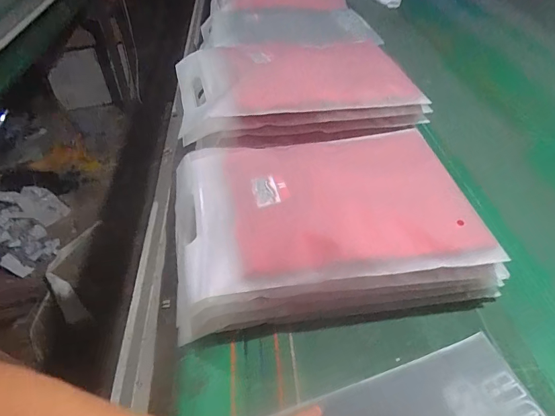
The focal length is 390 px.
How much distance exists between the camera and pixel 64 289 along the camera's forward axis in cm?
147.1

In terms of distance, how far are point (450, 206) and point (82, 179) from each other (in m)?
1.865

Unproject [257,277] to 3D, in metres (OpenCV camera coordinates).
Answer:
(-0.020, 0.069, 0.387)

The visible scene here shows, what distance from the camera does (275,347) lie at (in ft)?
1.350

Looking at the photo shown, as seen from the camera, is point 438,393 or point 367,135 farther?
point 367,135

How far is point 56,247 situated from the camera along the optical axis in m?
1.623

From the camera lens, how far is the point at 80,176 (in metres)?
1.918

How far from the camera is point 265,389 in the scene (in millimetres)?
384

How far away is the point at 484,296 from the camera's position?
44.8 cm

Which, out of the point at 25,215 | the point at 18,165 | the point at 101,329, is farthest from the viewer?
the point at 18,165

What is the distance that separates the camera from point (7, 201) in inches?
63.28

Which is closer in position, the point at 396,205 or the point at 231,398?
the point at 231,398

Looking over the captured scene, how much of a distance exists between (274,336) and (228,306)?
6.7cm

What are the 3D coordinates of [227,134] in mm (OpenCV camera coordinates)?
(-71, -104, 551)

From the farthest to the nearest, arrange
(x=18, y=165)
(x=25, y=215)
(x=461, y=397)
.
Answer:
(x=18, y=165)
(x=25, y=215)
(x=461, y=397)

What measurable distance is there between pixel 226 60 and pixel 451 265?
1.660 feet

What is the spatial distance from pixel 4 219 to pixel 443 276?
1.714m

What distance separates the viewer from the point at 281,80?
1.881 ft

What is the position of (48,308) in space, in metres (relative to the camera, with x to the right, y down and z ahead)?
(-0.850, 0.372, 1.443)

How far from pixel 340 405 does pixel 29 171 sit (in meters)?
2.037

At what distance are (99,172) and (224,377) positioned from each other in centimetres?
187.8

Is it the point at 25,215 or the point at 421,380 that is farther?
the point at 25,215

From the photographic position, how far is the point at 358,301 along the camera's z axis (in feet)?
1.368
